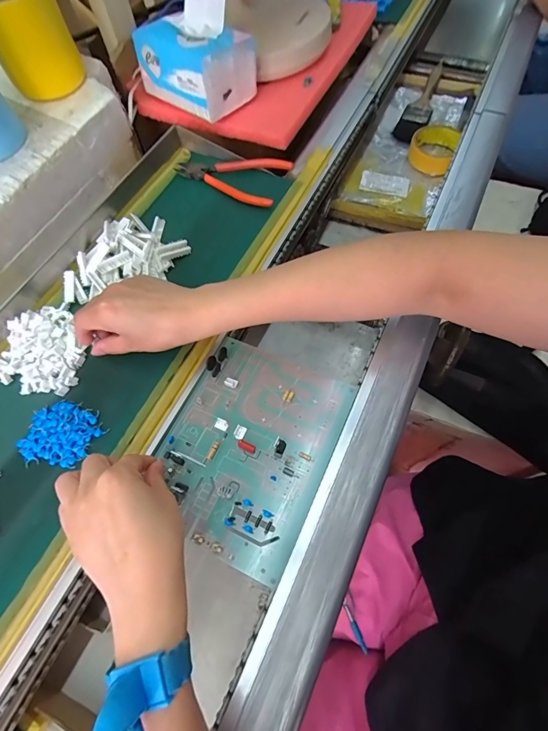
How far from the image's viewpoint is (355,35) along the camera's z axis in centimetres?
60.2

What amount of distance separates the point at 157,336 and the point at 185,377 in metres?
0.06

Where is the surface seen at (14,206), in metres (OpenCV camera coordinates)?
(-0.293, -0.180, 0.428)

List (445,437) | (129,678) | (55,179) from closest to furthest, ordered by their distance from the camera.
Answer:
(129,678), (55,179), (445,437)

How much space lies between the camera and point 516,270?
267 millimetres

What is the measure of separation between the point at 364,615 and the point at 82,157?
0.64 meters

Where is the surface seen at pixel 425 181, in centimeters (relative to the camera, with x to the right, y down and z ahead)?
(24.1, -29.3, 60.1)

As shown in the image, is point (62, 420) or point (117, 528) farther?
point (62, 420)

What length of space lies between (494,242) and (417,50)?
0.64 metres

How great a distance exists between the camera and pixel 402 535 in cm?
41.7

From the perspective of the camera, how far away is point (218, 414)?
1.186ft

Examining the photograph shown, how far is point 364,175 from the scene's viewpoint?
59.9cm

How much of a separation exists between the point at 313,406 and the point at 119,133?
1.507 ft

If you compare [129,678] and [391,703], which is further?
[391,703]

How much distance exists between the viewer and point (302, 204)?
1.568 feet

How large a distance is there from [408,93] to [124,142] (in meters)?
0.50

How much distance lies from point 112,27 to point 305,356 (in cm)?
51.0

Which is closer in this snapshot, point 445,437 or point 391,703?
point 391,703

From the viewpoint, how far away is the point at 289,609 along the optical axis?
28.0 centimetres

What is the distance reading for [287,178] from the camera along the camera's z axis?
1.616 ft

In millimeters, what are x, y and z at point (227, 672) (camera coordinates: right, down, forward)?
(-44, 286, 352)

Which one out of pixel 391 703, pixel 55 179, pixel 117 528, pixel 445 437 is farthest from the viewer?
pixel 445 437

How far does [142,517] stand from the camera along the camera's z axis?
24.6 cm
